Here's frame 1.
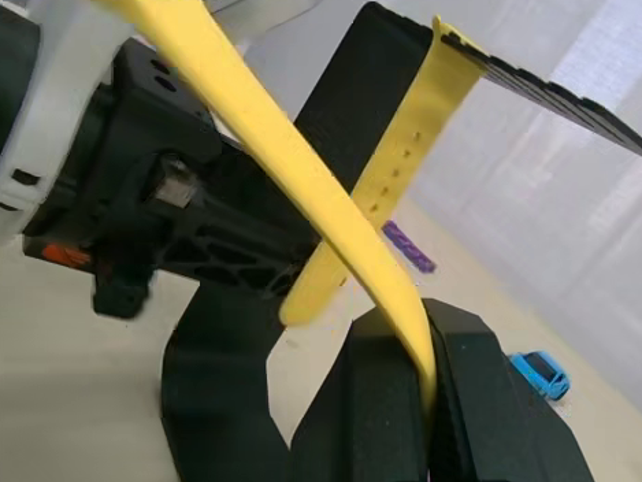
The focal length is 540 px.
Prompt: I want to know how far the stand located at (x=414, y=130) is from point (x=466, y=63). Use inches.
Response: 0.9 inches.

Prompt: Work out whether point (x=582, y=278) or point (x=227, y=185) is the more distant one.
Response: Point (x=582, y=278).

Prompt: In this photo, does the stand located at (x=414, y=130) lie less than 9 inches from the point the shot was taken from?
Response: Yep.

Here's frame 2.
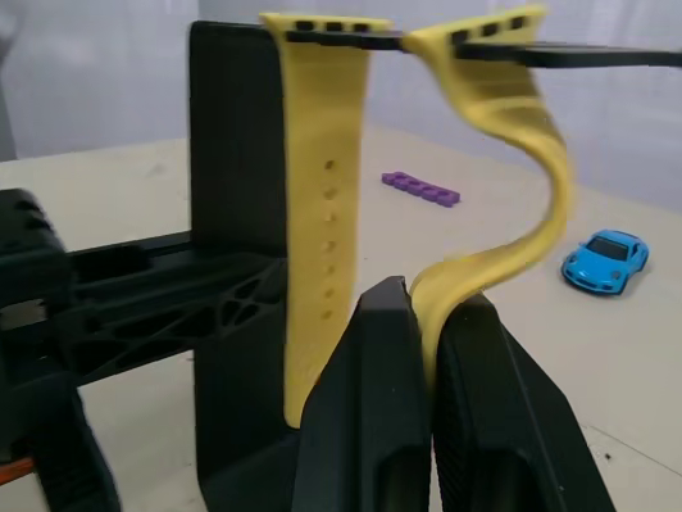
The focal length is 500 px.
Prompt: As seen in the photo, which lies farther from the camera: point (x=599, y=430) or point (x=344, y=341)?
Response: Point (x=599, y=430).

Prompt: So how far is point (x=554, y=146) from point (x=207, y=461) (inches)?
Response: 6.1 inches.

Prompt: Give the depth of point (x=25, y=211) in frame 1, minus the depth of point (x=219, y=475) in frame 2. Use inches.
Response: -2.3 inches.

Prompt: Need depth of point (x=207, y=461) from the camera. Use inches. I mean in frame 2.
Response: 7.0 inches.

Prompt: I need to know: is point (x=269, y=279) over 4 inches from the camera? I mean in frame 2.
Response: Yep.

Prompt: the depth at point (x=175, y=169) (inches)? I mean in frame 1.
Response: 5.3 inches.

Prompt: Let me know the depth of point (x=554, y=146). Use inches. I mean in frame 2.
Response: 3.1 inches.

